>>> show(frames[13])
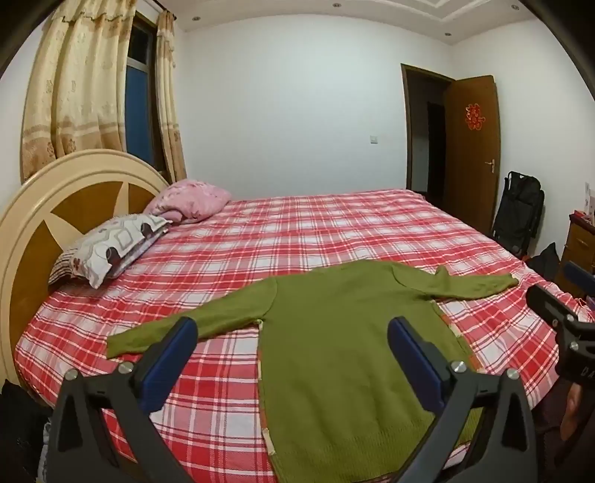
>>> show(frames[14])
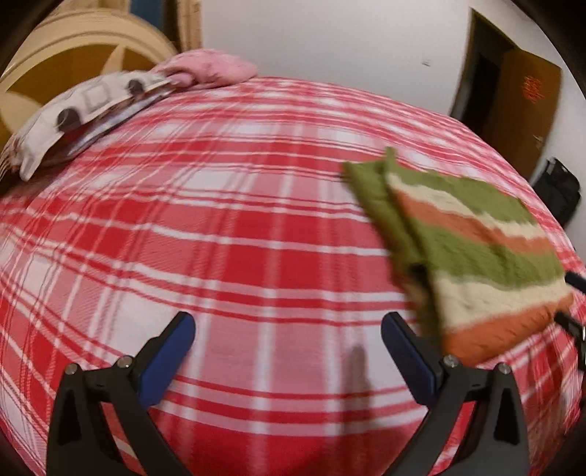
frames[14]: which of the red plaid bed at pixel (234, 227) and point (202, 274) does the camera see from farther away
Probably the red plaid bed at pixel (234, 227).

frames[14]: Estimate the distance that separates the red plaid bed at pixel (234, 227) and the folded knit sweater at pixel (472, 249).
Roughly 0.21 m.

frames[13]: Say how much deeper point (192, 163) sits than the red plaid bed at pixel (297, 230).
1.09 m more distance.

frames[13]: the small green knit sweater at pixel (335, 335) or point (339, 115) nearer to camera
Should be the small green knit sweater at pixel (335, 335).

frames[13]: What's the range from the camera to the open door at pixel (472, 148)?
Somewhere near 1.74 m.

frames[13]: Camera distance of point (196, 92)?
It's 1.69 m away.

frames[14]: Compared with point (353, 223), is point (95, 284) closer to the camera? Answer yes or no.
yes

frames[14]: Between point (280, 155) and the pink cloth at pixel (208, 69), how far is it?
Around 0.70 m, point to point.

